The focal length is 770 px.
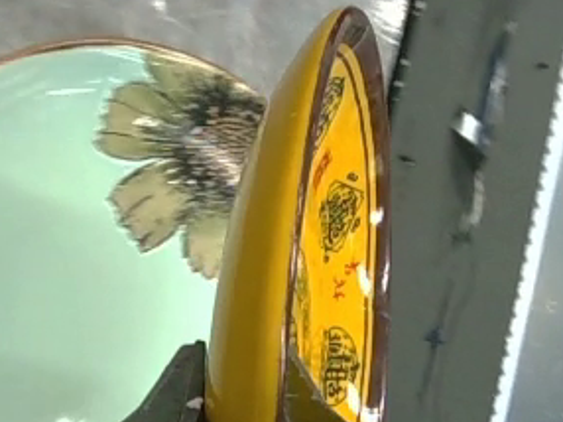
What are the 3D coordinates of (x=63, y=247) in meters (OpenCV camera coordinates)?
(-0.078, 0.013, 0.275)

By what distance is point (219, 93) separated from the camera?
29.8 cm

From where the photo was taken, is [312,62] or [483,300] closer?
[312,62]

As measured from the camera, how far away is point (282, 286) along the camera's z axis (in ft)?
0.350

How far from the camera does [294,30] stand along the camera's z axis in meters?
0.361

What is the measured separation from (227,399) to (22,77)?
0.606ft

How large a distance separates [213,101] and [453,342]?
0.195 metres

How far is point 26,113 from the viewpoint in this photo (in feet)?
0.850

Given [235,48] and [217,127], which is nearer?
[217,127]

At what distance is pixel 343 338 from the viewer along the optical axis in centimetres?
22.2

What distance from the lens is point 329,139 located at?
188mm

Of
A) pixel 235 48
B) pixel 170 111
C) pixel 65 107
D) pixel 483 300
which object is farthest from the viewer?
pixel 483 300

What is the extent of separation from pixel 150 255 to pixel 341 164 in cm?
11.9

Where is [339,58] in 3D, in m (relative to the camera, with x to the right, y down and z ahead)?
(0.012, -0.032, 0.169)

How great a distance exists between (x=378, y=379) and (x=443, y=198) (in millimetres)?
195

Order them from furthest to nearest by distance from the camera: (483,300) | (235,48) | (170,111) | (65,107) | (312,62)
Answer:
(483,300), (235,48), (170,111), (65,107), (312,62)

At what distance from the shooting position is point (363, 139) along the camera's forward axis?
0.659 feet

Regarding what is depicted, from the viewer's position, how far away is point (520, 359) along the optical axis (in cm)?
43.7

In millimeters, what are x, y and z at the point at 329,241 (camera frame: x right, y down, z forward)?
(13, 8, 209)

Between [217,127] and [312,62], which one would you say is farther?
[217,127]

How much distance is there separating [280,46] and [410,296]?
0.457 feet

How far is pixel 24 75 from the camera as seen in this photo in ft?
0.835

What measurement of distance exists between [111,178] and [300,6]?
0.135m
